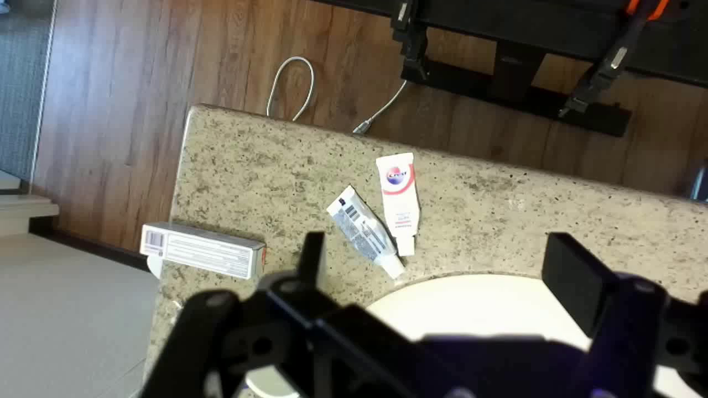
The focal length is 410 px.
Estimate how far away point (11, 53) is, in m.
1.643
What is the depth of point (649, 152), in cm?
107.0
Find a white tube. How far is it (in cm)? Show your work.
Location: (362, 228)
Edges: (337, 197), (399, 275)
Size in the image = √((399 - 337)² + (275 - 197)²) = 100 px
Real size ≈ 10.1 cm
Depth = focal length × real size / size in the image = 410 × 10.1 / 100 = 41.4 cm
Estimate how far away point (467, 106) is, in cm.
118.8
